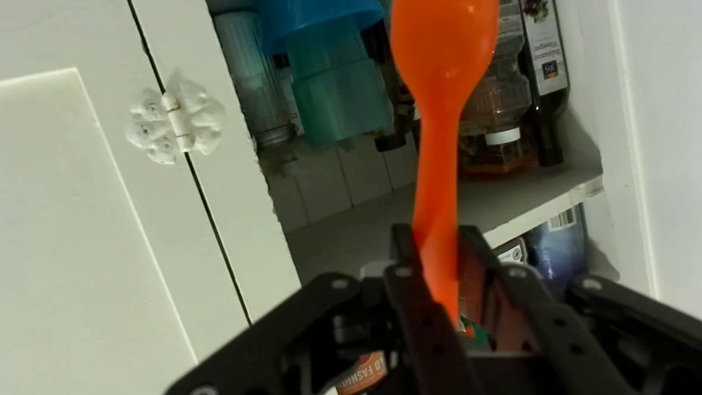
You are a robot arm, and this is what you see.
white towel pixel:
white towel not found
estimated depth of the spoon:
0.166 m
